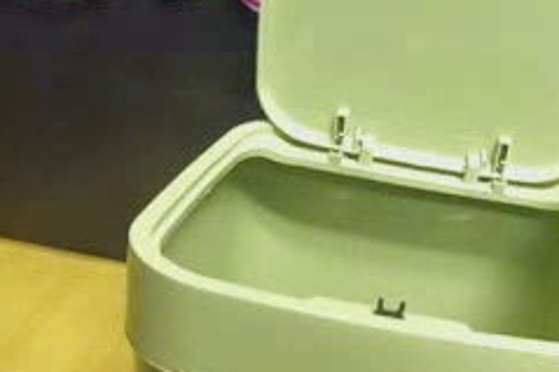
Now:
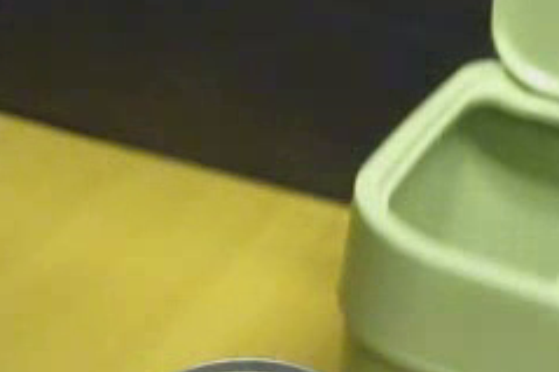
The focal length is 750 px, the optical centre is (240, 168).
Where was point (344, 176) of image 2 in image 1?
[122, 228]
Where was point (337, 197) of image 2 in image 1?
[121, 252]
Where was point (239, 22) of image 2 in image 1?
[30, 94]
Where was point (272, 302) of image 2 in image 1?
[84, 354]
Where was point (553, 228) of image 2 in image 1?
[331, 266]
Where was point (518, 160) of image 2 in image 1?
[293, 207]
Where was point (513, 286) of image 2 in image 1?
[270, 302]
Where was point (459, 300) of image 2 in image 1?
[226, 319]
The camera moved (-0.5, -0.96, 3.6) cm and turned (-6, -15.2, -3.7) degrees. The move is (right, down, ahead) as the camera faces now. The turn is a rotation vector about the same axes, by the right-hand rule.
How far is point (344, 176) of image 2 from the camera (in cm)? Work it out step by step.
In image 1: (122, 228)
Lens distortion: too large to triangulate
Estimated depth ≈ 69.9 cm
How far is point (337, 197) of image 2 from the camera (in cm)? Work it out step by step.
In image 1: (121, 252)
Lens distortion: too large to triangulate
Estimated depth ≈ 72.0 cm
